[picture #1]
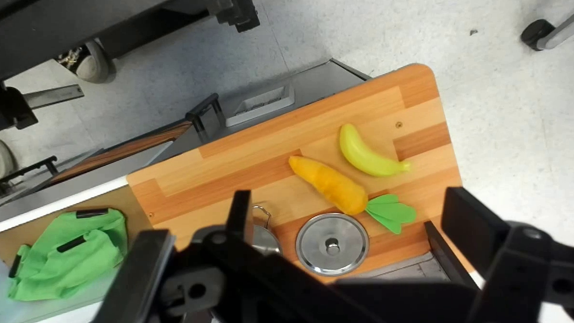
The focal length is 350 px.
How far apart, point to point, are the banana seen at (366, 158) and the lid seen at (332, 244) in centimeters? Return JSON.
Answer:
{"value_cm": 12.4}
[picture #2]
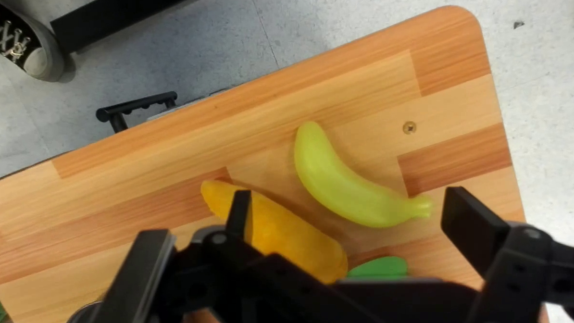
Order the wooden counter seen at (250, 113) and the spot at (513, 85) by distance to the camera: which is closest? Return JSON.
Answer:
{"value": "wooden counter seen at (250, 113)"}
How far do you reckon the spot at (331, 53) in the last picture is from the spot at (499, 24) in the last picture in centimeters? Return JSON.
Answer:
{"value_cm": 66.7}
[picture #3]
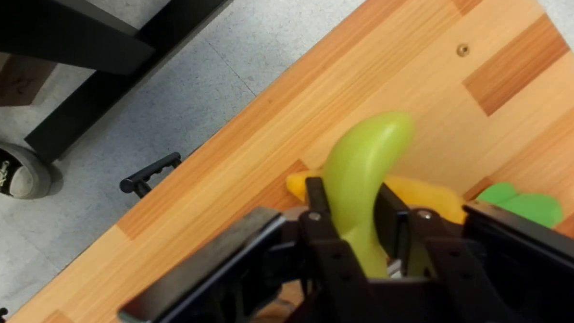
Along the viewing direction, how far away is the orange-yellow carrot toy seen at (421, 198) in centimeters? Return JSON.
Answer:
{"value_cm": 19.0}
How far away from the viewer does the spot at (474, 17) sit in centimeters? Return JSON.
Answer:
{"value_cm": 21.6}
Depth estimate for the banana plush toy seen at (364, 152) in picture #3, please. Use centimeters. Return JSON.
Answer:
{"value_cm": 15.7}
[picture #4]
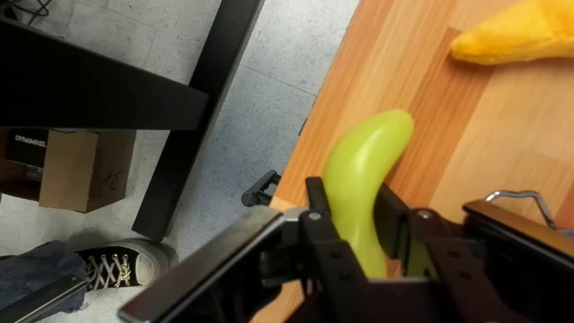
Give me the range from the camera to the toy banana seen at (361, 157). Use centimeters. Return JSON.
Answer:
{"value_cm": 15.6}
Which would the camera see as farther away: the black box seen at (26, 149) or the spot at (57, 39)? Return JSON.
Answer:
{"value": "black box seen at (26, 149)"}
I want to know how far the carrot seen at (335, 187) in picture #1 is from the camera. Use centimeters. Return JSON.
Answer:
{"value_cm": 41.1}
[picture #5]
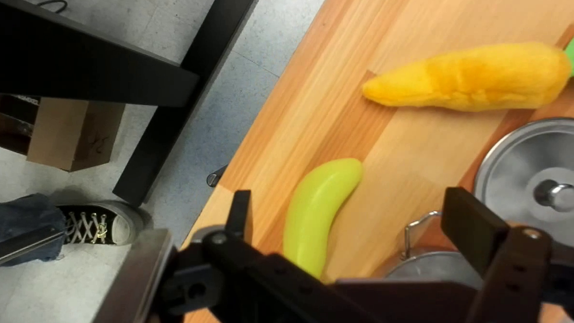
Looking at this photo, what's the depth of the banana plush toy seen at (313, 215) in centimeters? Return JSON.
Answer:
{"value_cm": 22.2}
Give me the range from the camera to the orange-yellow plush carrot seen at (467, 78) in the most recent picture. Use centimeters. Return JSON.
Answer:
{"value_cm": 19.2}
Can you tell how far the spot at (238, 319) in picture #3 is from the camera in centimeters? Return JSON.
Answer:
{"value_cm": 10.1}
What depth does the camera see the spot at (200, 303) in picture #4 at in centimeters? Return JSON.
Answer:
{"value_cm": 8.6}
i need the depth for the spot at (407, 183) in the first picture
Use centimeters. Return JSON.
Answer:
{"value_cm": 44.3}
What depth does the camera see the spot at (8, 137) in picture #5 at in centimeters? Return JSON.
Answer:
{"value_cm": 71.0}
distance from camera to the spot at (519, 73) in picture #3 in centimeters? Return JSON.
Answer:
{"value_cm": 22.2}
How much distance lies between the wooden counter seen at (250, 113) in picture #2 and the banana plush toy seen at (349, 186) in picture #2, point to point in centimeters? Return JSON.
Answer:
{"value_cm": 7.8}
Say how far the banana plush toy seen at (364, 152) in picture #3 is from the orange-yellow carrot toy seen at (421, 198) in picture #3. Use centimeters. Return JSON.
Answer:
{"value_cm": 5.6}
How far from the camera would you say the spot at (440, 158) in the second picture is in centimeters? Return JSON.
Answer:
{"value_cm": 22.5}
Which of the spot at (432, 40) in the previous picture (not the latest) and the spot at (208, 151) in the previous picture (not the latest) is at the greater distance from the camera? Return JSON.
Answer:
{"value": "spot at (208, 151) in the previous picture (not the latest)"}
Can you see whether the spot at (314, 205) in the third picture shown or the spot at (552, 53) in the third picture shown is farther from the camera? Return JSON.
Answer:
{"value": "spot at (552, 53) in the third picture shown"}
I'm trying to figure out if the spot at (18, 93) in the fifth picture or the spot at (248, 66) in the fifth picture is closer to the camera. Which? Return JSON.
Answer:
{"value": "spot at (18, 93) in the fifth picture"}
